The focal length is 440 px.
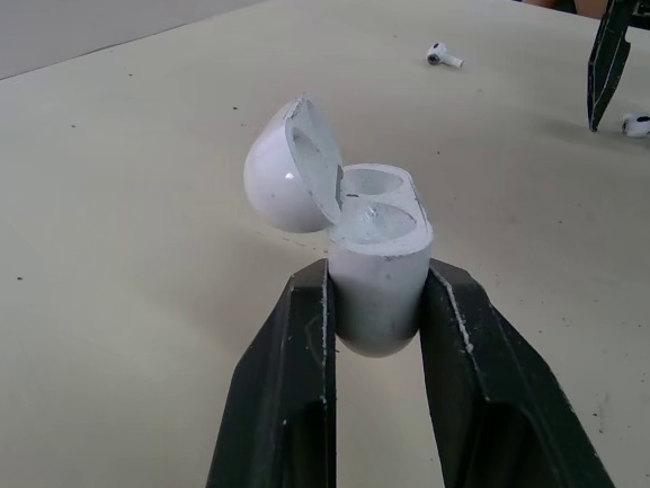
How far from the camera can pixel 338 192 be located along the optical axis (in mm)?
88

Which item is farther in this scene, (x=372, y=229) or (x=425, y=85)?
(x=425, y=85)

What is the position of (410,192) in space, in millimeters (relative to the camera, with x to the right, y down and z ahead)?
(19, -12, 98)

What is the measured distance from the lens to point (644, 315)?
0.150m

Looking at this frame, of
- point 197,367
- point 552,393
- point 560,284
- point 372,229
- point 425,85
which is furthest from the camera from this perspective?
point 425,85

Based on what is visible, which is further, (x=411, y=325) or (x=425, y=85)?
(x=425, y=85)

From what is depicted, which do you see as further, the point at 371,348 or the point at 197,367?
the point at 197,367

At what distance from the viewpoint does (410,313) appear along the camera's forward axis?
0.277 feet

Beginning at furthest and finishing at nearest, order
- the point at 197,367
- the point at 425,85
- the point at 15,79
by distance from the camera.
the point at 425,85 > the point at 15,79 > the point at 197,367

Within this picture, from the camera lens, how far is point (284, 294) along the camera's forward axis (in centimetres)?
7.8

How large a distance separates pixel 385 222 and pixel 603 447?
0.288ft

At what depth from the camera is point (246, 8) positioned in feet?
1.271

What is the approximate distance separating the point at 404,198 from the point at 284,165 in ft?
0.109

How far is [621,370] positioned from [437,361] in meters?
0.093

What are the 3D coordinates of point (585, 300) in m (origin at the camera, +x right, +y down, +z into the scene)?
(0.092, 0.020, 0.153)

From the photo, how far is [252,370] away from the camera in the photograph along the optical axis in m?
0.066

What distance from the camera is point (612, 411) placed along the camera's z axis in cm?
12.1

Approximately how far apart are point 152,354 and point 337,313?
64mm

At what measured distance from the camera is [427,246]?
3.10 inches

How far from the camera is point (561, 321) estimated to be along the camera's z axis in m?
0.144

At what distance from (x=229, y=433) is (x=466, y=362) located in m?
0.035

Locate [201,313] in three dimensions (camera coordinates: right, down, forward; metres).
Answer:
(-0.037, 0.021, 0.135)
